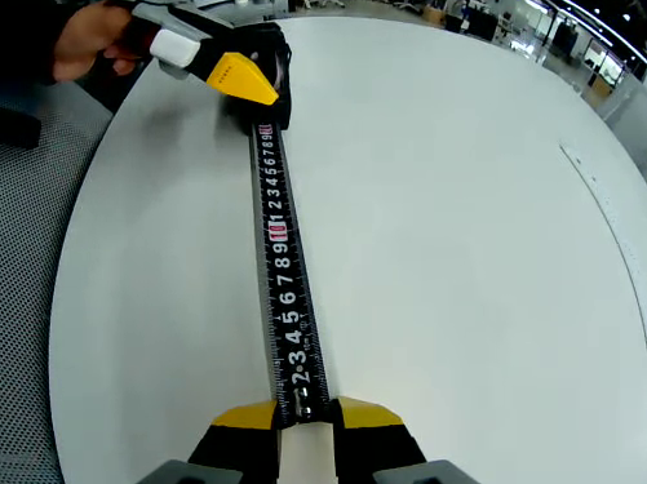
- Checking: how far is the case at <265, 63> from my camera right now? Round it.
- Estimated at 17 cm.
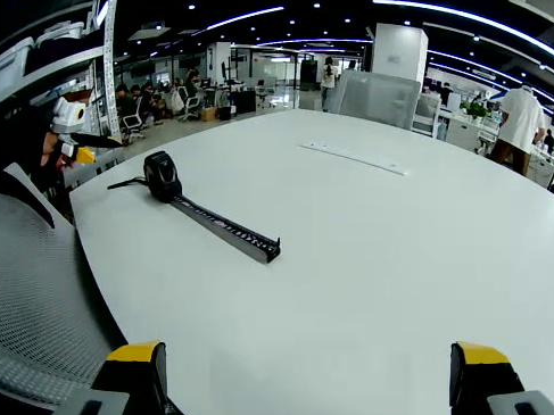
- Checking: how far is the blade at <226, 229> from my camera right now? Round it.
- Estimated at 33 cm.
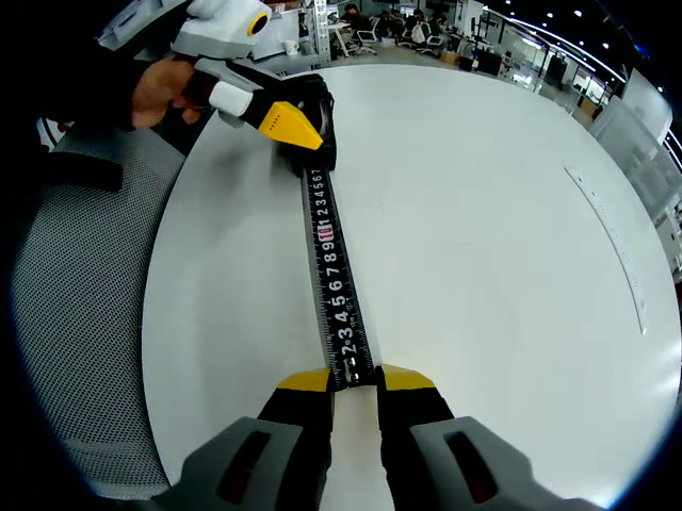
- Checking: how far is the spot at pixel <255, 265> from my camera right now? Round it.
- Estimated at 16 cm.
